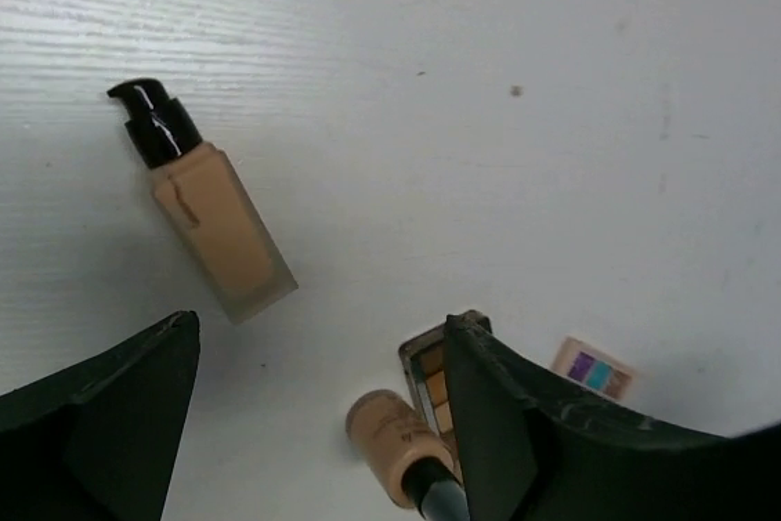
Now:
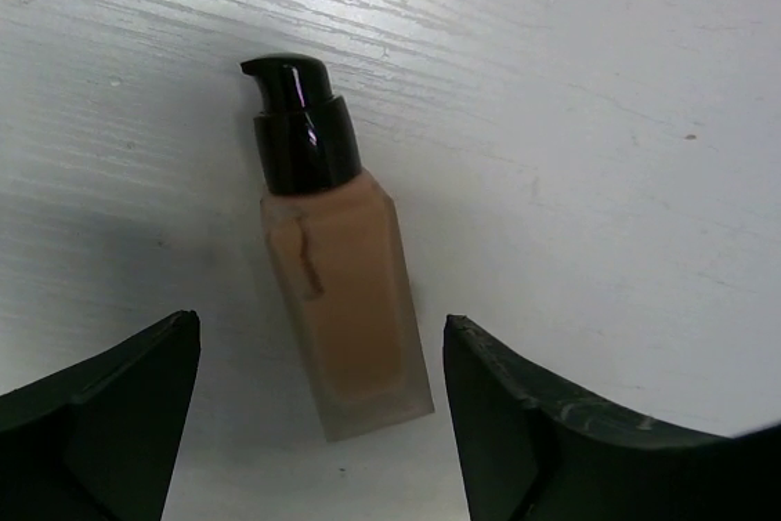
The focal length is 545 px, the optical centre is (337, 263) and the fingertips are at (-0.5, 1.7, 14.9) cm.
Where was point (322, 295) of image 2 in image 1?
[199, 224]
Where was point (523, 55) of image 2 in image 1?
[292, 47]
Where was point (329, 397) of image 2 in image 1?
[226, 294]
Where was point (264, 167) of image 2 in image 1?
[140, 153]
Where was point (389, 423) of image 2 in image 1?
[271, 301]
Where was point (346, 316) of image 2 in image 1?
[218, 233]
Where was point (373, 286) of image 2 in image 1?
[230, 209]
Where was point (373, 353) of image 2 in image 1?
[245, 255]
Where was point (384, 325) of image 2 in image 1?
[246, 234]
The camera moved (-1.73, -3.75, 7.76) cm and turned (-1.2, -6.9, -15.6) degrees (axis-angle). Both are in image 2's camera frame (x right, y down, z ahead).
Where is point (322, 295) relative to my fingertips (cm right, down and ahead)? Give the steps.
In image 1: (199, 224)
Lens distortion: small
With the camera's turn undone = (199, 224) rotated by (1.2, 6.9, 15.6) degrees = (283, 187)
Disparity in y = 187 - 295 = -108 px
Pixels from centre = 187 - 263 = -76 px
Depth = (focal length * move down - pixels from centre * move ahead) / disparity = (545 * (-3.75) - (-76) * 7.76) / (-108) = (-2043.75 - (-589.76)) / (-108) = -1453.99 / (-108) = 13.5 cm
Right of the camera = (x - centre x) * depth / focal length = (322 - 337) * 13.5 / 545 = -0.4 cm
Down from the camera = (y - centre y) * depth / focal length = (295 - 263) * 13.5 / 545 = 0.8 cm
From the fingertips = (right, down, depth) - fingertips = (-0.4, 0.8, 13.5) - (-0.5, 1.7, 14.9) = (0.1, -0.9, -1.4) cm
Between the fingers? maybe
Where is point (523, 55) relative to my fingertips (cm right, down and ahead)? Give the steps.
In image 1: (292, 47)
Lens distortion: small
With the camera's turn undone = (292, 47) rotated by (1.2, 6.9, 15.6) degrees = (419, 38)
Disparity in x = 419 - 523 = -104 px
Pixels from centre = 419 - 337 = 82 px
Depth = (focal length * move right - pixels from centre * move ahead) / disparity = (545 * (-1.73) - 82 * 7.76) / (-104) = (-942.85 - 636.32) / (-104) = -1579.17 / (-104) = 15.2 cm
Right of the camera = (x - centre x) * depth / focal length = (523 - 337) * 15.2 / 545 = 5.2 cm
Down from the camera = (y - centre y) * depth / focal length = (55 - 263) * 15.2 / 545 = -5.8 cm
From the fingertips = (right, down, depth) - fingertips = (5.2, -5.8, 15.2) - (-0.5, 1.7, 14.9) = (5.7, -7.5, 0.3) cm
Between the fingers? no
